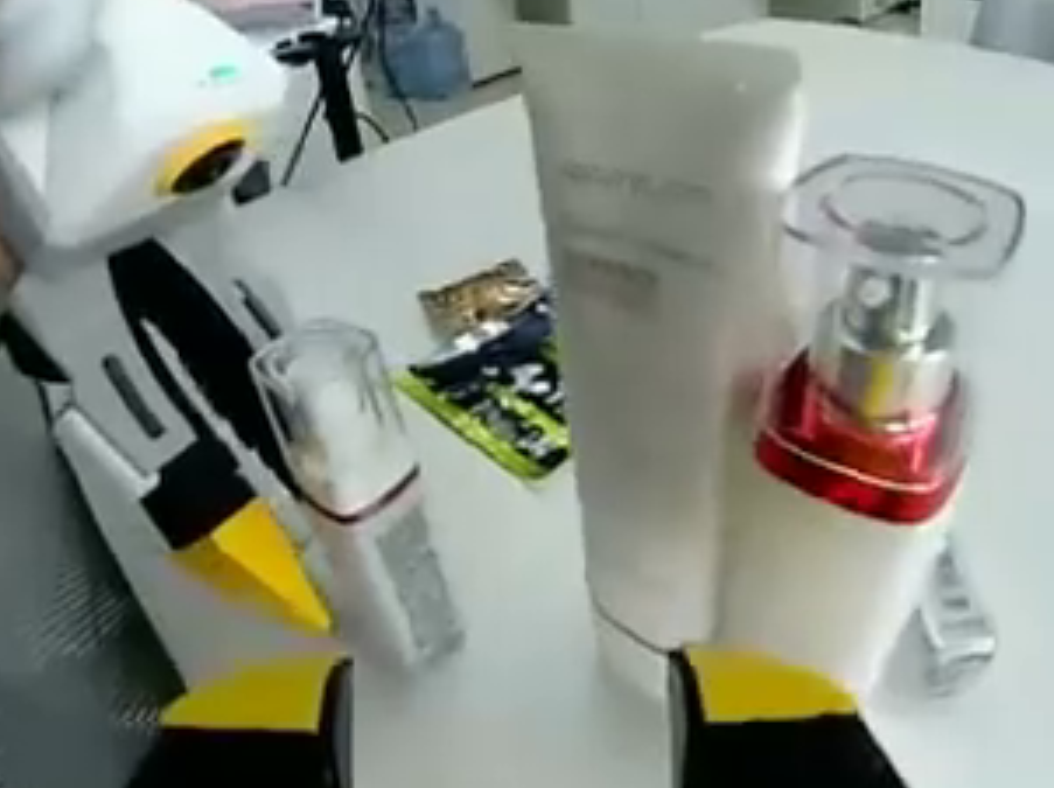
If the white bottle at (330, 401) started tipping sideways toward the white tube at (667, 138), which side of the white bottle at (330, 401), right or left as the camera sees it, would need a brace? Right.
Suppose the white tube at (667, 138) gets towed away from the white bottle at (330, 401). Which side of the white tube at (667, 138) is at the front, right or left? Right.
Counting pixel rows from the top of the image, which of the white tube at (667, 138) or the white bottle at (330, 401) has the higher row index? The white bottle.
